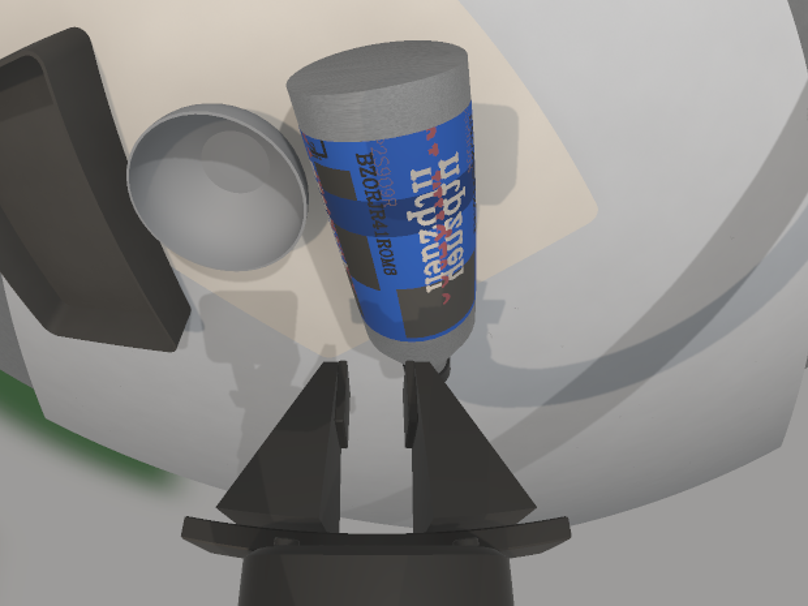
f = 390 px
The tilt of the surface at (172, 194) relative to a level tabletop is 49°.
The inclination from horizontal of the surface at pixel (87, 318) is 90°.
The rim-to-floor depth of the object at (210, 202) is 3 cm.
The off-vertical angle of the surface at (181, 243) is 9°.
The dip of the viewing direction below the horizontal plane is 40°.
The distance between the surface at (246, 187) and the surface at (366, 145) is 10 cm.
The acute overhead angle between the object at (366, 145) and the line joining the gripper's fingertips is 80°.
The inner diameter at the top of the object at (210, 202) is 8 cm.
